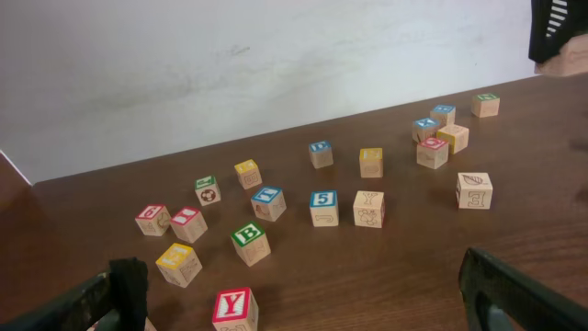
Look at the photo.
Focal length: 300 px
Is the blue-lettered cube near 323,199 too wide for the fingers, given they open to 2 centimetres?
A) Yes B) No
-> A) Yes
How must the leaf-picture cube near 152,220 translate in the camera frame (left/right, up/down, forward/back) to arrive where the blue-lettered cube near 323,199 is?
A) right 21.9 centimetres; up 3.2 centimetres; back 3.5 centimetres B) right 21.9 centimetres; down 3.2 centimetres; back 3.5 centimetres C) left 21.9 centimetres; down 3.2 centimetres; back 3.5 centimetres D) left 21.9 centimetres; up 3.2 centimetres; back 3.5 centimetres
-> A) right 21.9 centimetres; up 3.2 centimetres; back 3.5 centimetres
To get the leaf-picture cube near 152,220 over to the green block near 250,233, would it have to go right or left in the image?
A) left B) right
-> B) right
